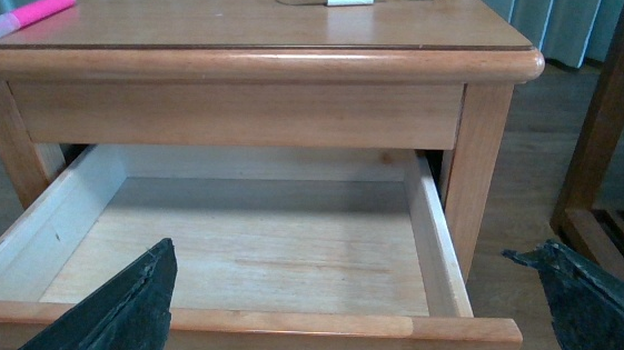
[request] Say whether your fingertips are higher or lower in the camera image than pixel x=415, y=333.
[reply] Higher.
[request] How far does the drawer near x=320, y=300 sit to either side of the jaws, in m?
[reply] Left by 0.002 meters.
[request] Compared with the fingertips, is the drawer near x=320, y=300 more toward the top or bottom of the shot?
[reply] Bottom.
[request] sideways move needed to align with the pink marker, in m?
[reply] Left by 0.274 meters.
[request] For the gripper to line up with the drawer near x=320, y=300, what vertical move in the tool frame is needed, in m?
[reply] Down by 0.229 meters.
